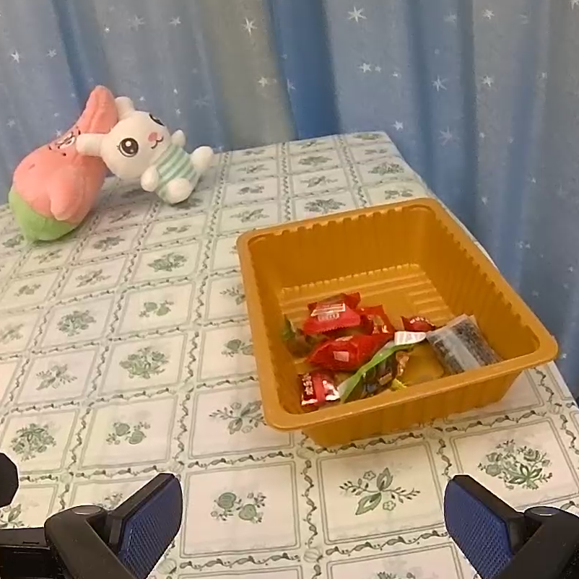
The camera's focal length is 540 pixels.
The estimated depth of the white bunny plush at (136, 149) from the camera is 0.711 m.
The camera is separated from the orange plastic tray at (405, 257) by 0.578 m.
For the orange plastic tray at (405, 257), the width is 0.217 m.
